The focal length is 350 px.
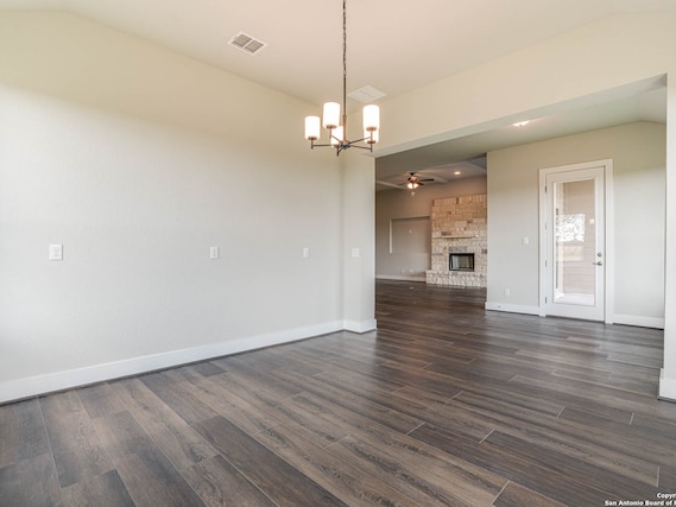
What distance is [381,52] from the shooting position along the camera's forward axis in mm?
3305

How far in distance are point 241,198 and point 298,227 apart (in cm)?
84

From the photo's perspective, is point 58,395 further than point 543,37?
No

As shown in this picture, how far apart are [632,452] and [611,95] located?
2.69 m

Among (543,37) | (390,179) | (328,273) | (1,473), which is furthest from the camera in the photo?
(390,179)

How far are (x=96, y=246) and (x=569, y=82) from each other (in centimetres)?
422

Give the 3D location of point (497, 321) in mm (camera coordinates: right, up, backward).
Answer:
(2500, -1069, -5538)

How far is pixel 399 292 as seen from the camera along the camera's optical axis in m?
9.13

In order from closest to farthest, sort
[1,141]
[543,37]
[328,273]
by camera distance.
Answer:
[1,141] < [543,37] < [328,273]

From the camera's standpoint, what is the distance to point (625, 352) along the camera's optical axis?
3850 mm

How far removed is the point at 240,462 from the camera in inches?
71.2

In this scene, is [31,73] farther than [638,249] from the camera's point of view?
No

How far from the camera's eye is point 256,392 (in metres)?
2.72

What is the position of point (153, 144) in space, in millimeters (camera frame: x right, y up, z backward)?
(-1702, 1007, -3131)

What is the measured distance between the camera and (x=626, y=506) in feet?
5.06

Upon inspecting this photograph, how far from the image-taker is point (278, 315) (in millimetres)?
4134

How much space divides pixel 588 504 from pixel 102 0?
427 cm

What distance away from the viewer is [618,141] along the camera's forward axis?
5294 millimetres

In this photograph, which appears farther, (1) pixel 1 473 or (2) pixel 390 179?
(2) pixel 390 179

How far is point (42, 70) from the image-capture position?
8.44 feet

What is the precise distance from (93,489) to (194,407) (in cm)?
86

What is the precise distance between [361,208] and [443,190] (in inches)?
300

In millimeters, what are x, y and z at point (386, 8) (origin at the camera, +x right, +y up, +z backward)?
(375, 1904, -2704)
